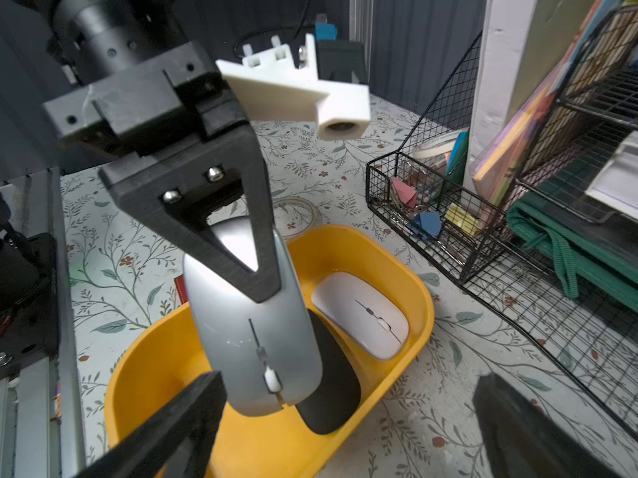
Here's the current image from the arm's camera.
Which is it for the silver mouse at 259,342 to reach the white mouse at 344,297: farther from the camera, or closer to it? Return JSON.
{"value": "farther"}
Gripper to the right of the white mouse at 344,297? Return JSON.
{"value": true}
right or left: gripper position relative to the silver mouse at 259,342 in the photo? Return JSON.
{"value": "right"}
